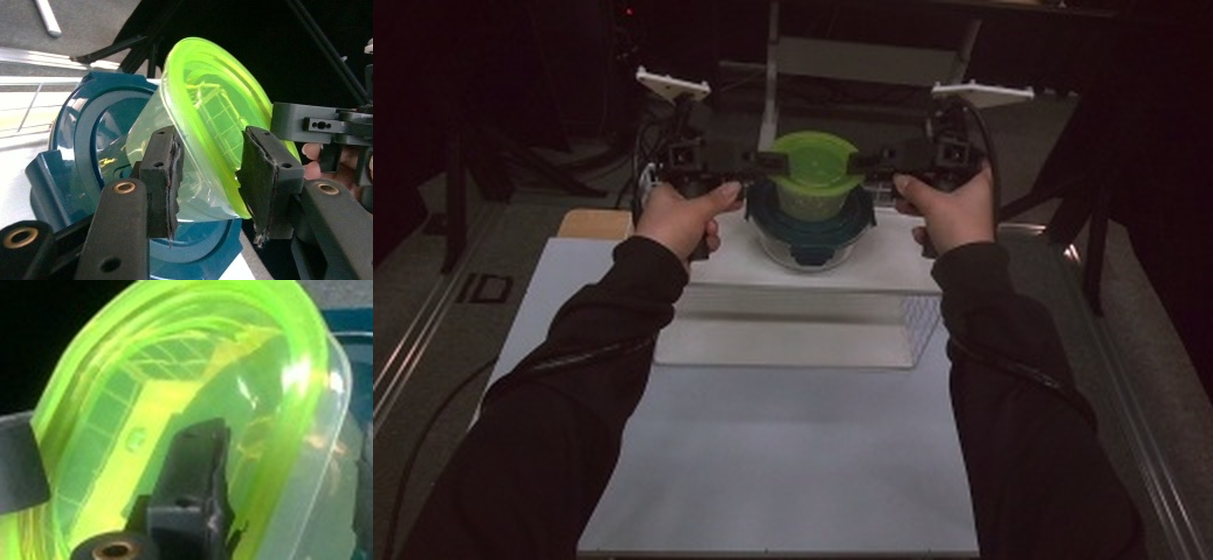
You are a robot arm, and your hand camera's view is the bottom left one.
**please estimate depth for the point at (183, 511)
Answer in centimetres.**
7.3 cm

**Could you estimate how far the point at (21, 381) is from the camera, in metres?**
1.232 m

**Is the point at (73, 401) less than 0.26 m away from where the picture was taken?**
yes

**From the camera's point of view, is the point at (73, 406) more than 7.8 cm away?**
yes

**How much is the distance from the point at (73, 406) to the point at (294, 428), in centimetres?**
8.8 cm

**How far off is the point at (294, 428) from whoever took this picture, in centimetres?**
10.1 cm

